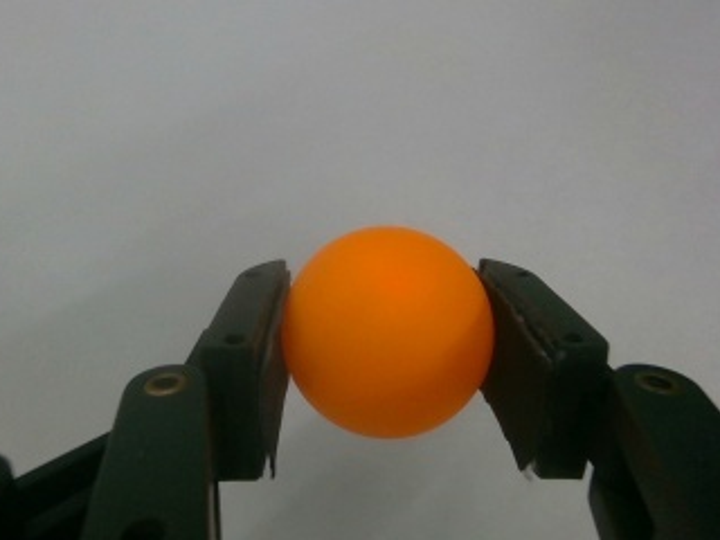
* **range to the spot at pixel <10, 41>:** 209 mm.
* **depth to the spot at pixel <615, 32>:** 308 mm.
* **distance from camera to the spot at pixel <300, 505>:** 152 mm.
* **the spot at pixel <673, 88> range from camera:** 293 mm.
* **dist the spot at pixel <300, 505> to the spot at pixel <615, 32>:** 323 mm.
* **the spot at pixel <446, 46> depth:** 269 mm.
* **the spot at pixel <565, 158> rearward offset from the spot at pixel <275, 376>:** 163 mm.
